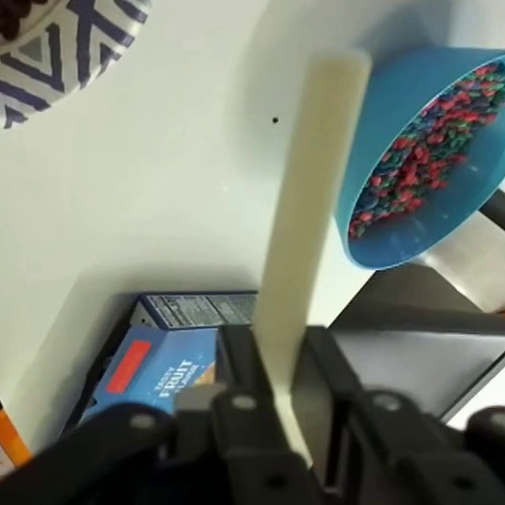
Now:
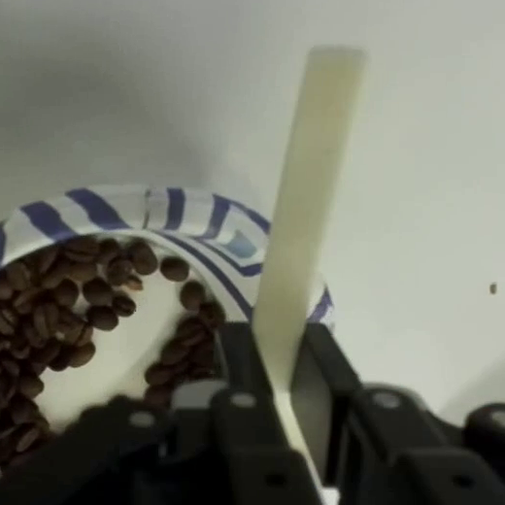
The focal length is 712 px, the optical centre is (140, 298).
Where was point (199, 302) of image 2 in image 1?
out of view
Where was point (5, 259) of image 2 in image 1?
out of view
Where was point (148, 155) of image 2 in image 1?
out of view
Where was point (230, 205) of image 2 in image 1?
out of view
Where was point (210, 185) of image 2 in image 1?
out of view
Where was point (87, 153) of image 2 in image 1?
out of view
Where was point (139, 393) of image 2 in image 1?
out of view
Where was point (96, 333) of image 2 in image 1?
out of view
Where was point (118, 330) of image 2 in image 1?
out of view
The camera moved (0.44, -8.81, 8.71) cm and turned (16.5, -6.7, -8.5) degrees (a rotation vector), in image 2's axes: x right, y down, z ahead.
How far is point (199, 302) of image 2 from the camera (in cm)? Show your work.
Same point in image 1: out of view, so can't triangulate
Depth ~ 23.1 cm
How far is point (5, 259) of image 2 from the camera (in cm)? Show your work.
Same point in image 1: out of view, so can't triangulate
Depth ~ 16.2 cm
